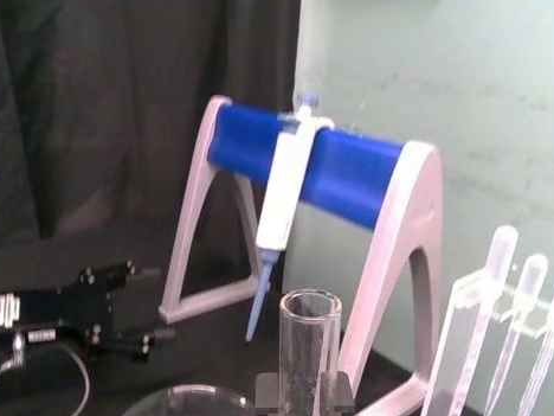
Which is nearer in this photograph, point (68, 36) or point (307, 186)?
point (307, 186)

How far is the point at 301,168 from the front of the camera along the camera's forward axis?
409 mm

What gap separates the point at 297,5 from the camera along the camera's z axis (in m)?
0.876

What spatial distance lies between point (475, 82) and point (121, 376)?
62.4 cm

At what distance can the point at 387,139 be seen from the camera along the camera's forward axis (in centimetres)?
83.7

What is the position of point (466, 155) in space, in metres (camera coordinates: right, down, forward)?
(0.295, -0.080, 0.735)

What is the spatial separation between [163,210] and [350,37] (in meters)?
0.476

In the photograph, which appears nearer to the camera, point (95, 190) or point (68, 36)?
point (68, 36)

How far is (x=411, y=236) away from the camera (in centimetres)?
35.9

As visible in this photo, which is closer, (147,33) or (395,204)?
(395,204)

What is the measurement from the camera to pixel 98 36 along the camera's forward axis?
29.69 inches

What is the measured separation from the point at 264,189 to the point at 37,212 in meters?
0.446

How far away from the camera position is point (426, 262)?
0.390 metres

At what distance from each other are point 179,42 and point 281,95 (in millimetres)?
216

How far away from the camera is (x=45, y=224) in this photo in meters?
0.800

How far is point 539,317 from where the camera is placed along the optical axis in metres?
0.310

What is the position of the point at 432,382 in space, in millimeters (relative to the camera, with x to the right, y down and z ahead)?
(122, 136, 358)
